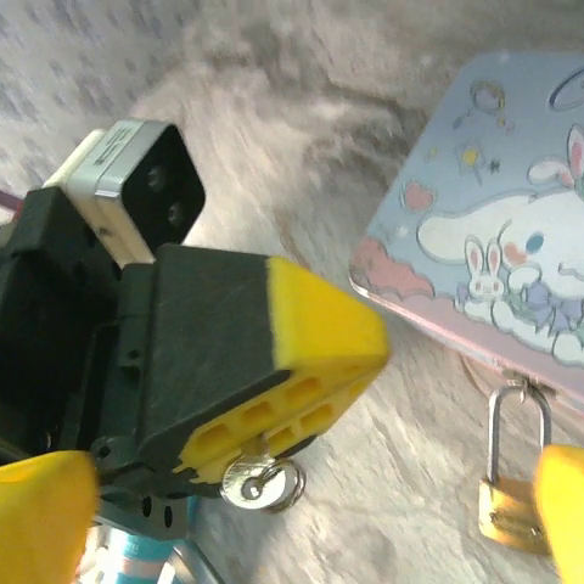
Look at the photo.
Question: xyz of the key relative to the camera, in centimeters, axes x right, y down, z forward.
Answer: (-1.3, 4.8, 12.1)

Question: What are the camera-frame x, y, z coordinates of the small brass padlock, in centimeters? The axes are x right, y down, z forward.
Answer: (8.6, 9.0, 19.9)

